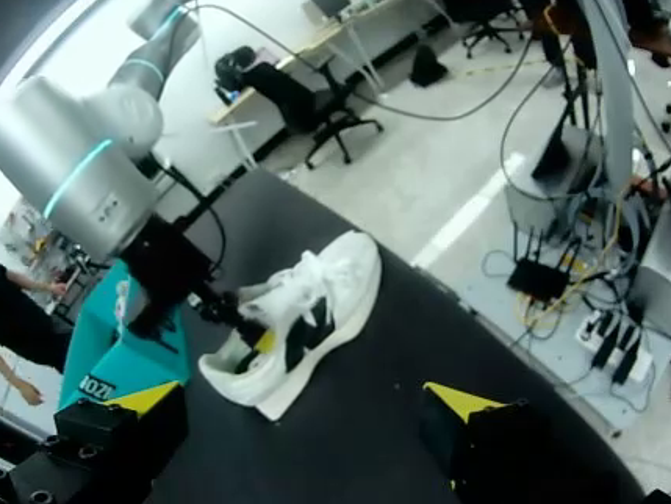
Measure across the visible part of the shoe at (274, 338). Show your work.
Real size ≈ 27.6 cm
Opposite edges: (222, 394), (369, 238)
Size in the image = √((369 - 222)² + (394 - 238)²) = 214 px
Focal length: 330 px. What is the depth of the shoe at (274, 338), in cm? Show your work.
Depth = focal length × real size / size in the image = 330 × 27.6 / 214 = 42.6 cm
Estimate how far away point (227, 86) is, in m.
2.722
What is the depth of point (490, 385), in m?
0.279
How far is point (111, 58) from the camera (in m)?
2.288
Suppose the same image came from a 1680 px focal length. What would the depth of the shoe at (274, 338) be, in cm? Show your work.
Depth = focal length × real size / size in the image = 1680 × 27.6 / 214 = 216.7 cm
